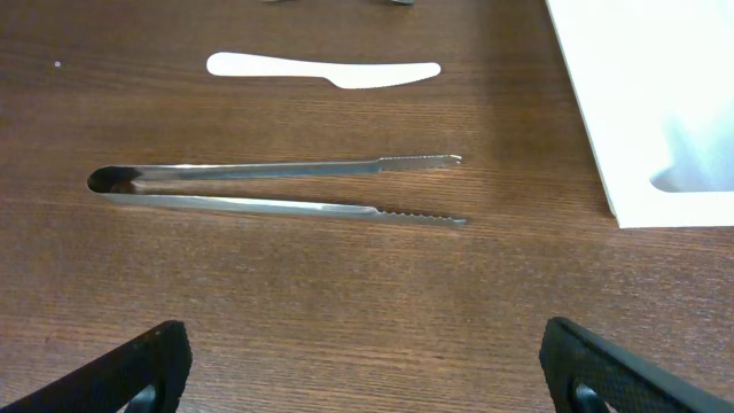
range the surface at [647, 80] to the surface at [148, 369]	0.297 m
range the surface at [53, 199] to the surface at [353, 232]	0.206 m
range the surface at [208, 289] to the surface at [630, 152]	0.222 m
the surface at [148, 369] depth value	0.078 m
